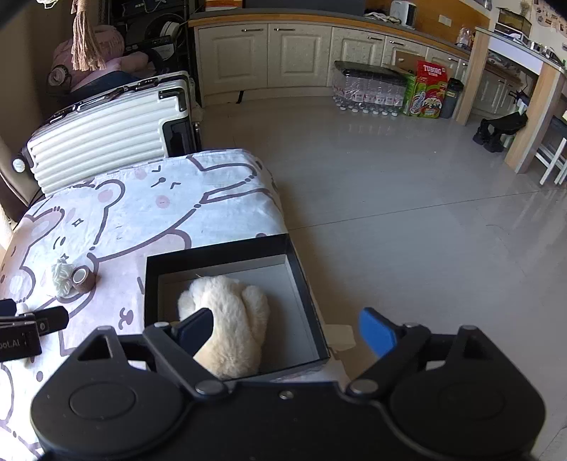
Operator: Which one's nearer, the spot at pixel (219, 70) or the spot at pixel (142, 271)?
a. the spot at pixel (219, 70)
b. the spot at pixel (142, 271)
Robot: b
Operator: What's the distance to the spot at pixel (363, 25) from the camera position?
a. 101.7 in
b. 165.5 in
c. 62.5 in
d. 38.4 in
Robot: d
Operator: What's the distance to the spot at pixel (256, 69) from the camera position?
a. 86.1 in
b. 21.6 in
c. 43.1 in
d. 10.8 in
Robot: c
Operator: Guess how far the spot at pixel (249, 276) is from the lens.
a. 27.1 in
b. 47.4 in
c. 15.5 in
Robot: c
